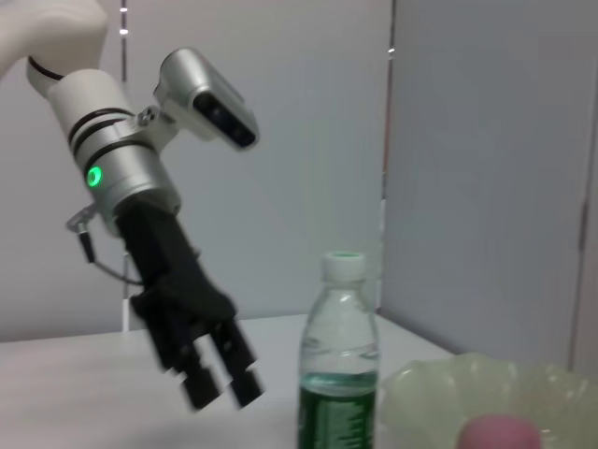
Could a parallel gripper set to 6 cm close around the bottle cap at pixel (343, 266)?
Yes

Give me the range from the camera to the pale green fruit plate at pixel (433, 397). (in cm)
52.5 cm

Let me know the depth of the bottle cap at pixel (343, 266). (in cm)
40.1 cm

